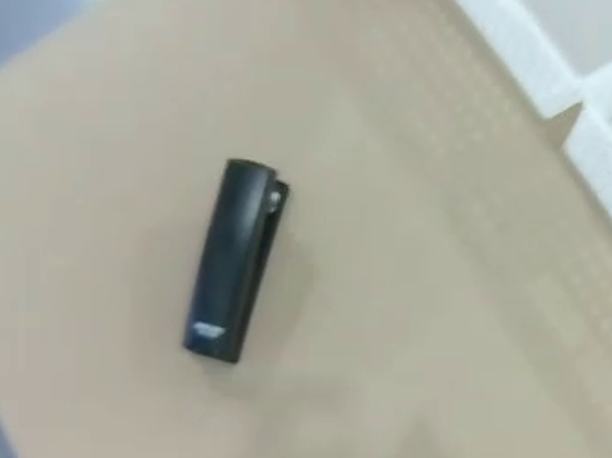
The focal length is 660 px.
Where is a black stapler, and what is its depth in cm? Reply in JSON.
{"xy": [252, 194], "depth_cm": 35.8}
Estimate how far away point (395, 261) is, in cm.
41.9
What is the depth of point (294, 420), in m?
0.395
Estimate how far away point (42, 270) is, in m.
0.395
